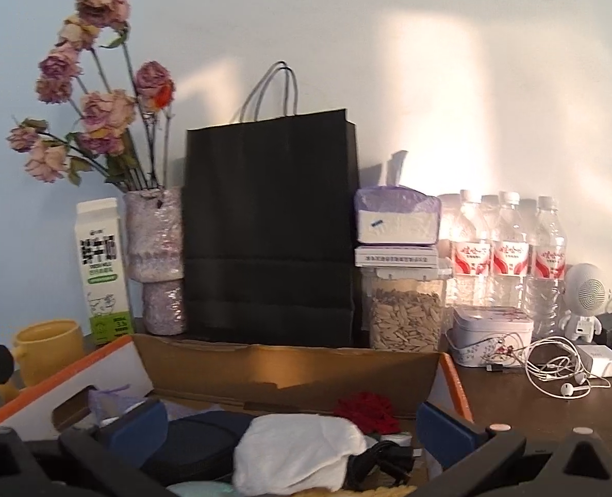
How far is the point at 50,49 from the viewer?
2.426 feet

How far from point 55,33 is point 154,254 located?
74.8cm

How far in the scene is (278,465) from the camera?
18.3 centimetres

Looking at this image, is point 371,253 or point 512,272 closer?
point 371,253

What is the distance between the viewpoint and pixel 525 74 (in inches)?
19.84

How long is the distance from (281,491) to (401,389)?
19.3 centimetres

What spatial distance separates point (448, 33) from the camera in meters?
0.528

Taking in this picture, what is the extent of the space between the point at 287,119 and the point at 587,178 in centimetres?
48.2

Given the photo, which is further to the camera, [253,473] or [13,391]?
[13,391]

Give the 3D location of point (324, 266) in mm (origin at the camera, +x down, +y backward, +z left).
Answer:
(23, -504, -24)

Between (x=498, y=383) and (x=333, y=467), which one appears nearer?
(x=333, y=467)

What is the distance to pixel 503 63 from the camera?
1.676 feet

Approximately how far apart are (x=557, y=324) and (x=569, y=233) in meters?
0.148

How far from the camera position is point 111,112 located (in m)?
0.469

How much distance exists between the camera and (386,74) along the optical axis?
0.562m

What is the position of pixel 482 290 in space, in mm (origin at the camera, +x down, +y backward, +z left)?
(54, -521, -261)

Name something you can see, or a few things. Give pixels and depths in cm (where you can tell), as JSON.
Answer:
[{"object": "white cloth", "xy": [298, 448], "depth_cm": 19.8}, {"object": "tin", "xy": [489, 335], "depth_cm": 43.6}, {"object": "black cable", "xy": [380, 459]}, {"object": "dark blue pouch", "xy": [200, 443], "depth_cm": 21.1}, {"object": "seed jar", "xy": [403, 312], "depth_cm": 47.8}]

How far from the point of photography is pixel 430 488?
0.059m
